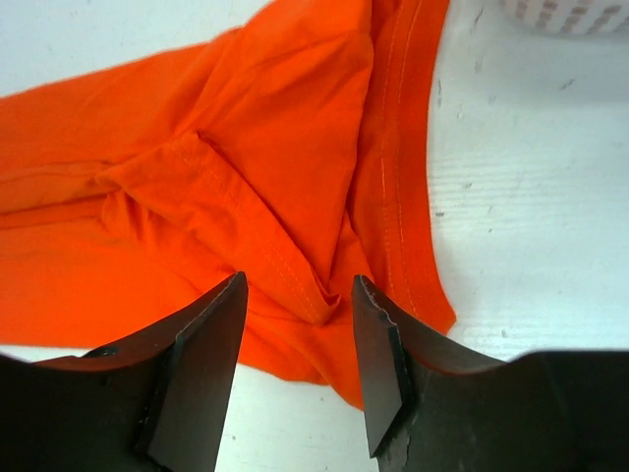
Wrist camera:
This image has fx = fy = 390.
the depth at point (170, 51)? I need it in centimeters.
Roughly 27.2 cm from the viewpoint.
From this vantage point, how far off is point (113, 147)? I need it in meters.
0.280 m, roughly.
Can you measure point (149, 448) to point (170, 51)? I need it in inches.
Just about 10.9 in.
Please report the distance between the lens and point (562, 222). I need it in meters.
0.198 m.
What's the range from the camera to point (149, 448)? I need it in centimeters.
Depth: 6.8 cm.
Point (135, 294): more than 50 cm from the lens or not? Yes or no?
no
